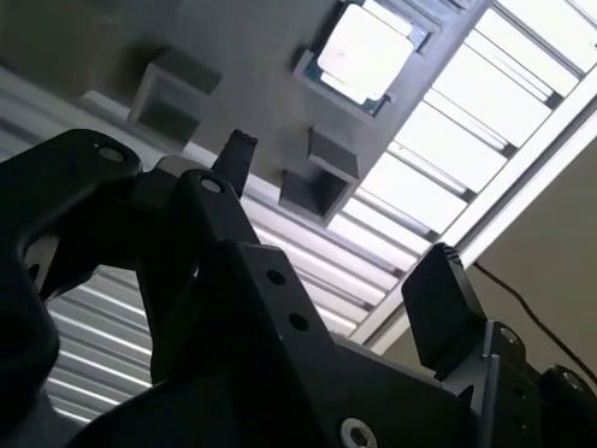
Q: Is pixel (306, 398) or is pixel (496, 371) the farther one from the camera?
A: pixel (496, 371)
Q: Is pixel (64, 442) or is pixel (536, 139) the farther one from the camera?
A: pixel (536, 139)
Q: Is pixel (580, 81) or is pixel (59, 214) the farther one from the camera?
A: pixel (580, 81)
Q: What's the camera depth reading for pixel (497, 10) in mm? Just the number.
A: 259
